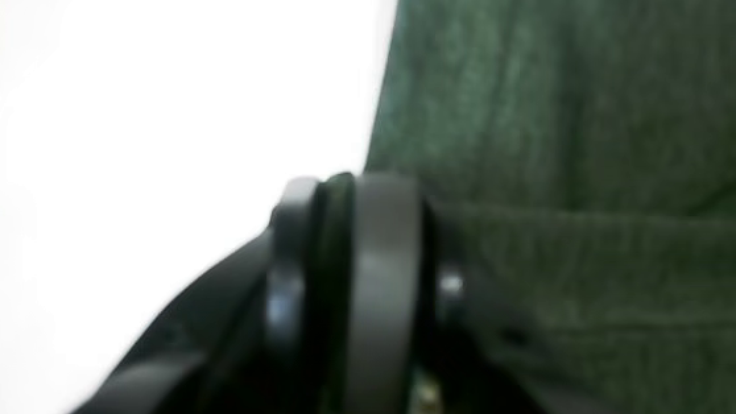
Q: Which is nearer to the camera, would you say: the spot at pixel (480, 332) or the spot at pixel (323, 166)?
A: the spot at pixel (480, 332)
Q: How far is the spot at pixel (276, 37) located from the spot at pixel (480, 332), in centimetres?
A: 8.6 cm
Q: Given the spot at pixel (220, 96) and the spot at pixel (271, 319), return the one farther from the camera.
A: the spot at pixel (220, 96)
Q: Checking: how far is the spot at pixel (330, 77) from my camera right now, in centimetres?
A: 14.7 cm
